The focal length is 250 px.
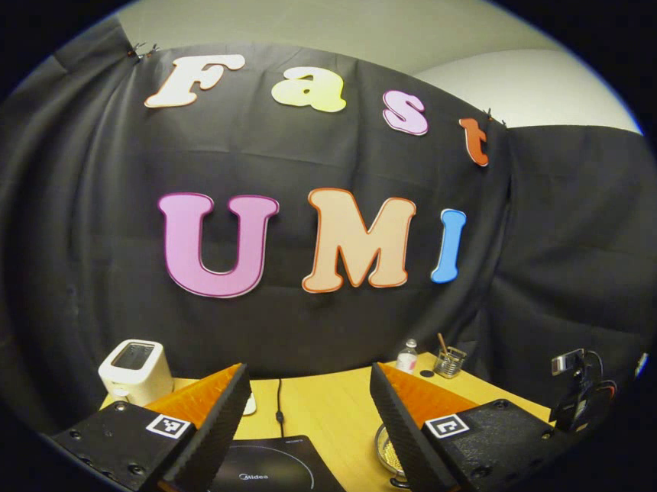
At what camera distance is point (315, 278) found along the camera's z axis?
2.023 feet

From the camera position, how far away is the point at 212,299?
0.55 m

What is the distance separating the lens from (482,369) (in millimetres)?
907

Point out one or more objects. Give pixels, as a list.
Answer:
- stand (578, 390)
- cooktop (272, 482)
- pot (386, 451)

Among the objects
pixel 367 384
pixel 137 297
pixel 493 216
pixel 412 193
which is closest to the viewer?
pixel 137 297

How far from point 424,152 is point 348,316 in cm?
66.2

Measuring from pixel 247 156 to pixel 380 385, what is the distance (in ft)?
1.98

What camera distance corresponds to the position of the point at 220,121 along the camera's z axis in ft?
1.73

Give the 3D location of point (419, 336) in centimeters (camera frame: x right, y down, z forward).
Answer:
(33.5, 36.5, 79.0)

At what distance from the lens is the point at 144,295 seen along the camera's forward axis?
1.618ft

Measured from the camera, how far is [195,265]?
53.5 centimetres

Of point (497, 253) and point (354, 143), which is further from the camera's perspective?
point (497, 253)

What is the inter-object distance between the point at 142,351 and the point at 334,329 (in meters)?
0.53

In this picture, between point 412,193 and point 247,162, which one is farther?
point 412,193

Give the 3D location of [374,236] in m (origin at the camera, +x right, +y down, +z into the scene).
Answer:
(0.128, -0.032, 0.666)

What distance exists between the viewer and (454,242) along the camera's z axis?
2.647 ft

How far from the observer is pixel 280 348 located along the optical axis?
2.019 ft

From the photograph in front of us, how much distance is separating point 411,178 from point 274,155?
0.42 m
